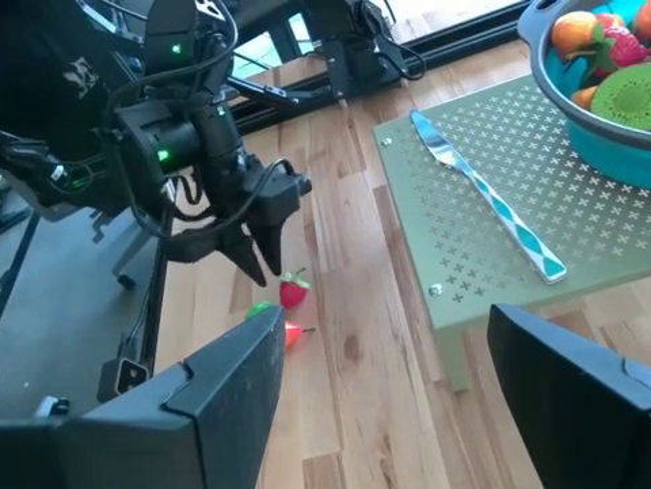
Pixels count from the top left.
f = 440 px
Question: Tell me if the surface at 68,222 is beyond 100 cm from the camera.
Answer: yes

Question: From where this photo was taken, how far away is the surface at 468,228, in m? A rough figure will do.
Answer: Maybe 0.33 m.

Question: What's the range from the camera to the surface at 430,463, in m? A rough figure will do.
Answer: It's about 0.38 m away.

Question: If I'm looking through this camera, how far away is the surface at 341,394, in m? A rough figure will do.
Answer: About 0.45 m.

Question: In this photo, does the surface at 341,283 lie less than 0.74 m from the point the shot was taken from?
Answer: yes

